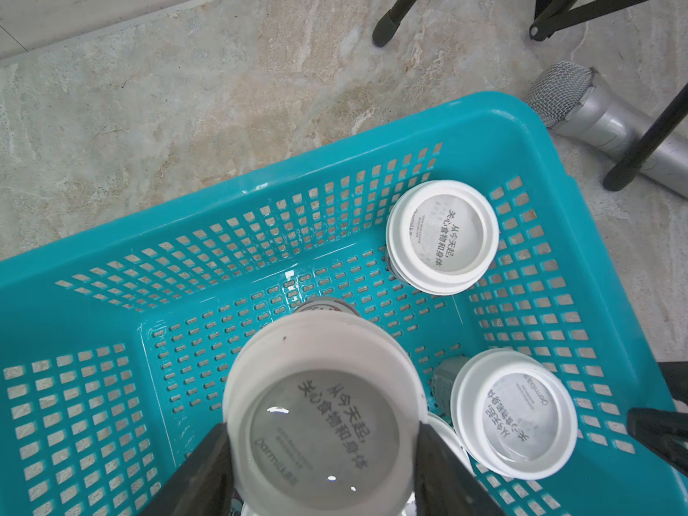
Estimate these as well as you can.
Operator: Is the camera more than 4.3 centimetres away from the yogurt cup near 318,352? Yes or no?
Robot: yes
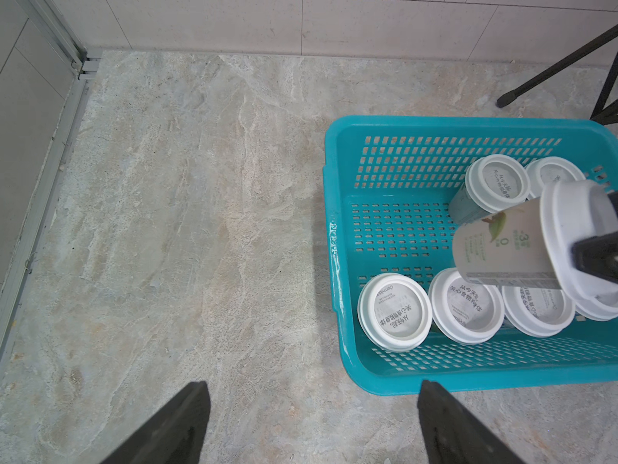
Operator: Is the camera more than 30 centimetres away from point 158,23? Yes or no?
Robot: yes
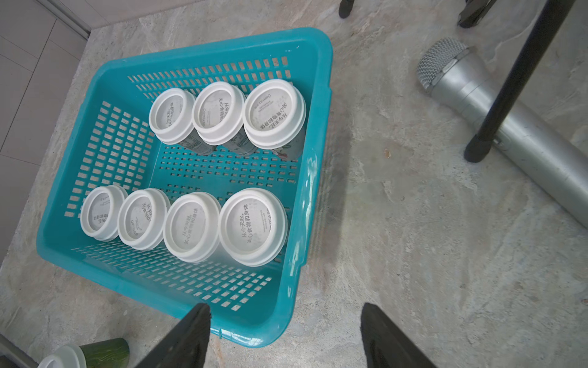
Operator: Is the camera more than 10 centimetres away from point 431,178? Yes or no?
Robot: yes
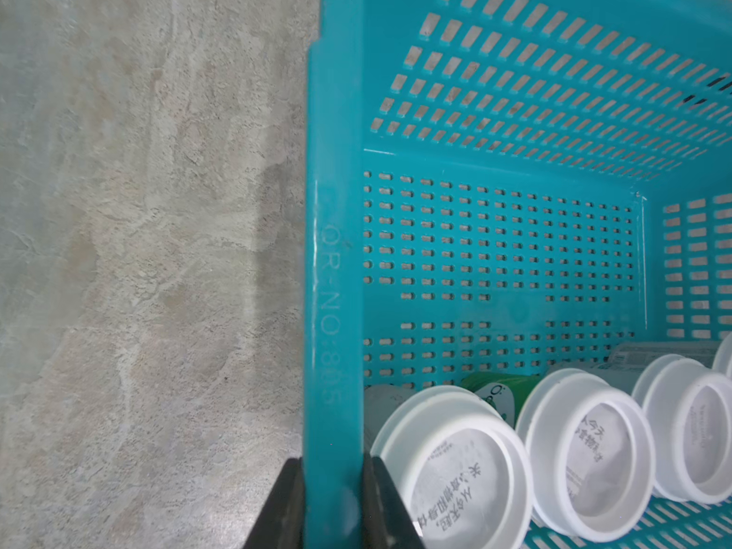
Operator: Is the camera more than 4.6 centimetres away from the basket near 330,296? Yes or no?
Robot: yes
